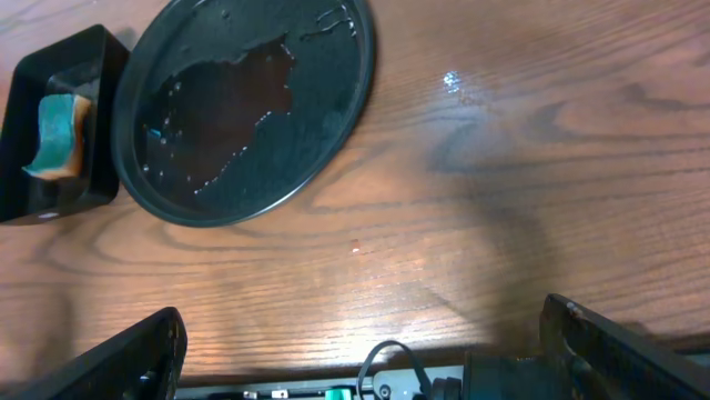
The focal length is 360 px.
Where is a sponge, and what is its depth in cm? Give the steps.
Position in the image: (64, 109)
Edge pixels: (50, 179), (63, 94)
Size in the image = √((63 - 50)² + (179 - 94)²) = 86 px
Physical size ≈ 12.0 cm
Depth = focal length · physical size / size in the image = 360 · 12.0 / 86 = 50.2 cm
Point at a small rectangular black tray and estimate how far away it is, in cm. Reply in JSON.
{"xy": [74, 67], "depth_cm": 55.6}
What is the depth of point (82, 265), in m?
0.45
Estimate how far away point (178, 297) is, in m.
0.39
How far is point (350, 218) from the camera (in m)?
0.35
